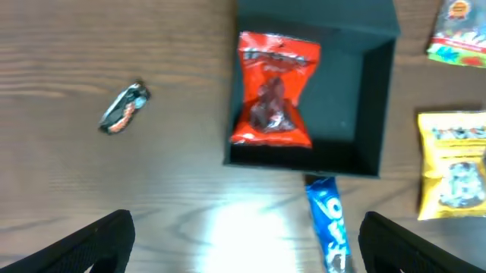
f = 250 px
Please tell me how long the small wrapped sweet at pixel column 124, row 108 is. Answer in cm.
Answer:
8.5 cm
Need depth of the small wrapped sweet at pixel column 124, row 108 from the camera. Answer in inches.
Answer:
13.3 in
